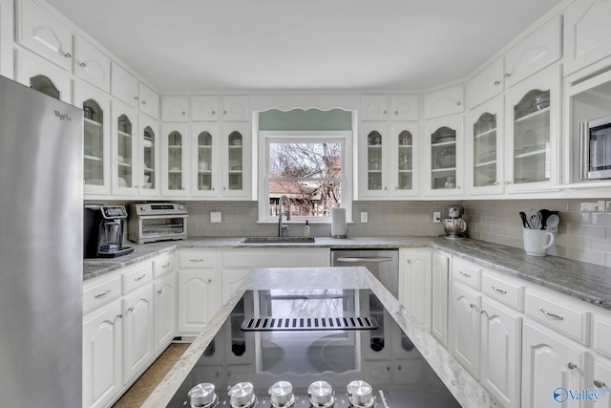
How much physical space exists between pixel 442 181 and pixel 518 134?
0.86 meters

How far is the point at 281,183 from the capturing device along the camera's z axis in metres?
3.39

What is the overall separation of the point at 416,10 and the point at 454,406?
198 centimetres

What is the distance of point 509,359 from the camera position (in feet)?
5.58

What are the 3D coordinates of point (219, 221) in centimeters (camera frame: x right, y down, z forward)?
(-96, 19, 331)

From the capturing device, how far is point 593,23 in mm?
1524

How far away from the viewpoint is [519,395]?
1633 millimetres

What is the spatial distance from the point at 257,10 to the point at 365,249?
6.57 ft

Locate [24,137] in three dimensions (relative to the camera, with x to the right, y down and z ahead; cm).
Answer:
(-105, -25, 111)

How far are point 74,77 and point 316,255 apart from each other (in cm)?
217

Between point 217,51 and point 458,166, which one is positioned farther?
point 458,166

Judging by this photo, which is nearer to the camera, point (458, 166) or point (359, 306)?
point (359, 306)

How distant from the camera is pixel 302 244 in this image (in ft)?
8.94

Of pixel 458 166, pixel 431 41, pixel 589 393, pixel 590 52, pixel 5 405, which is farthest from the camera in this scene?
pixel 458 166

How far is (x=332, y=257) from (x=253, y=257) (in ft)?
2.38

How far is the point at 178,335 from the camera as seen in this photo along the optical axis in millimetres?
2734

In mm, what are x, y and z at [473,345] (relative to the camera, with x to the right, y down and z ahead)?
(1162, 980, 2057)

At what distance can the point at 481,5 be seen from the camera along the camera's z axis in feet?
5.67

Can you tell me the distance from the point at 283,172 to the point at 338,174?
632 millimetres

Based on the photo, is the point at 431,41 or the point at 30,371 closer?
the point at 30,371

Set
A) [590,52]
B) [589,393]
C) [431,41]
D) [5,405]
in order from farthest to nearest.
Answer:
[431,41], [590,52], [589,393], [5,405]

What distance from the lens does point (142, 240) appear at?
107 inches

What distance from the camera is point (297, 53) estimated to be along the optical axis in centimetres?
227
